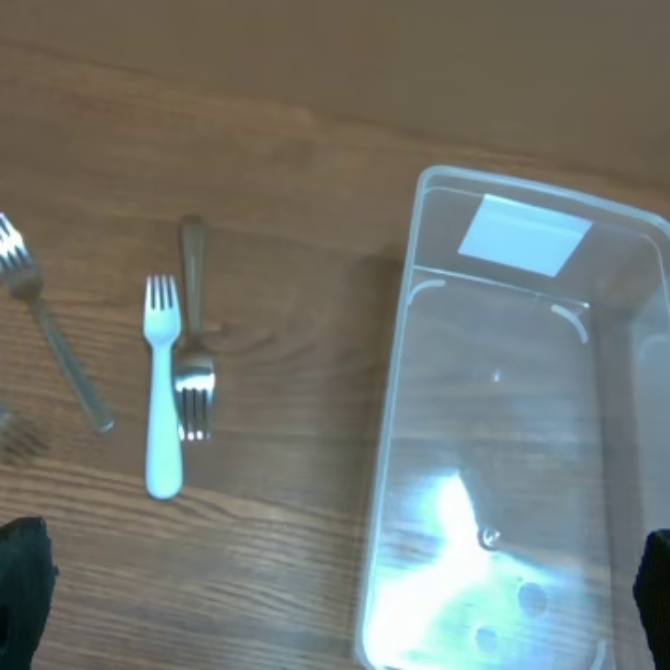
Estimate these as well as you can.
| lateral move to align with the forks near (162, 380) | 123 mm to the left. |
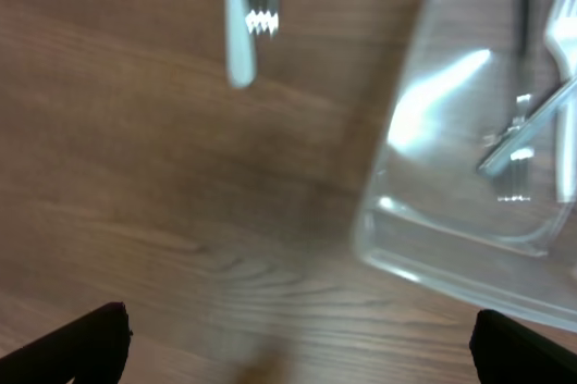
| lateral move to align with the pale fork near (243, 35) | 48 mm to the left. |
